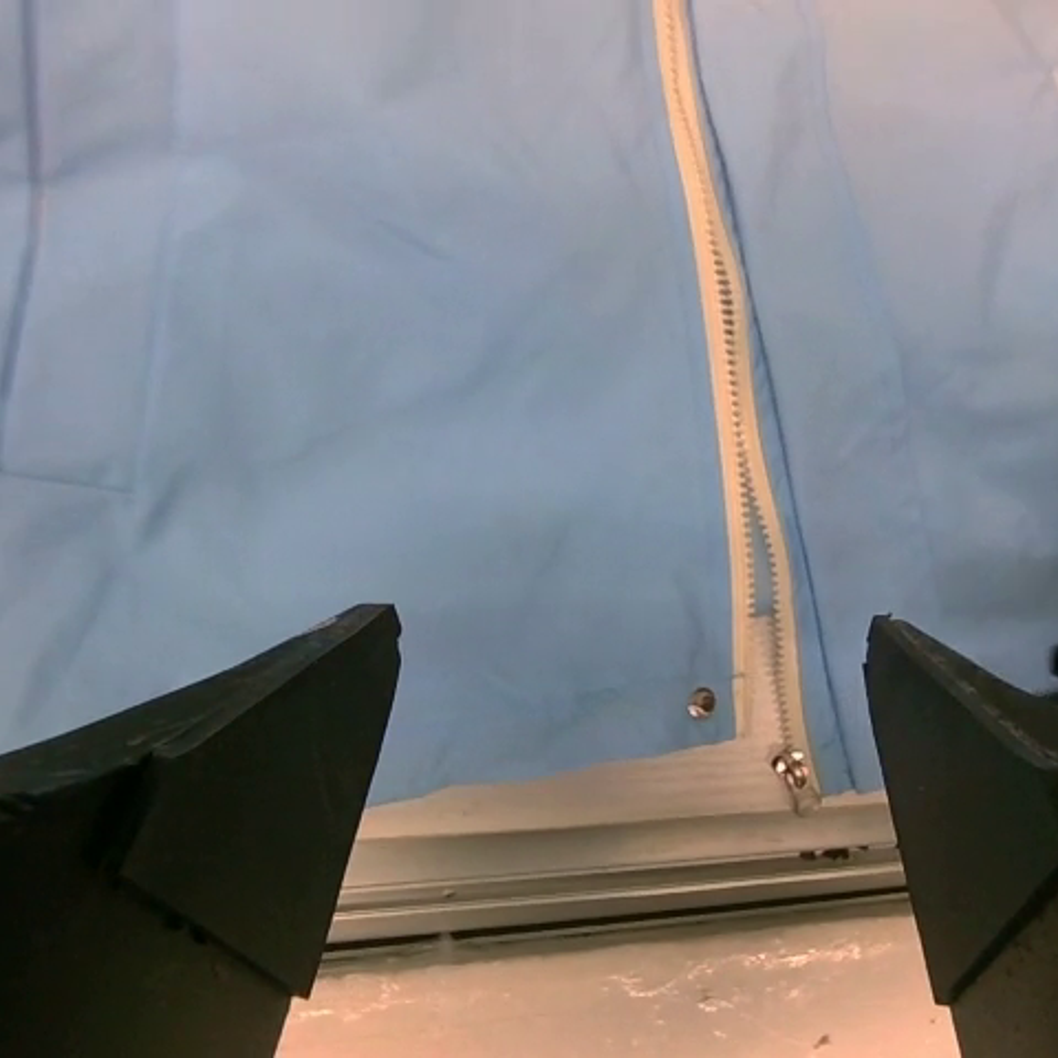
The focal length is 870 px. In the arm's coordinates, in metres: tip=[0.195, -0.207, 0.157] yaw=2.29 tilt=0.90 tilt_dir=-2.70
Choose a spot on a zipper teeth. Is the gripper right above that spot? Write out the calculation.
Zipper teeth: pixel (741, 419)
Spot straight below the gripper: (505, 577)
Gap right in the image: about 0.081 m
Gap up in the image: about 0.054 m
Image right, in the arm's axes = (cos(yaw), sin(yaw)) = (cos(2.29), sin(2.29)) = (-0.659, 0.752)
Image up, in the arm's axes = (-sin(yaw), cos(yaw)) = (-0.752, -0.659)
Move = gap right * image right + gap up * image up = 0.081 * (-0.659, 0.752) + 0.054 * (-0.752, -0.659) = (-0.094, 0.025) m
Target = tip + move = (0.195, -0.207) + (-0.094, 0.025) = (0.101, -0.182) m
Length of the move = sqrt((-0.094)^2 + 0.025^2) = 0.097 m
Lined up (within 0.02 m)? 0.097 >= 0.02, so no
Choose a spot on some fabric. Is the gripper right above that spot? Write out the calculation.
Fabric: pixel (331, 329)
Spot straight below the gripper: (505, 577)
Gap right in the image: about -0.052 m
Gap up in the image: about 0.076 m
Image right, in the arm's axes = (cos(yaw), sin(yaw)) = (cos(2.29), sin(2.29)) = (-0.659, 0.752)
Image up, in the arm's axes = (-sin(yaw), cos(yaw)) = (-0.752, -0.659)
Move = gap right * image right + gap up * image up = -0.052 * (-0.659, 0.752) + 0.076 * (-0.752, -0.659) = (-0.023, -0.089) m
Target = tip + move = (0.195, -0.207) + (-0.023, -0.089) = (0.172, -0.296) m
Length of the move = sqrt((-0.023)^2 + (-0.089)^2) = 0.092 m
Lined up (within 0.02 m)? 0.092 >= 0.02, so no
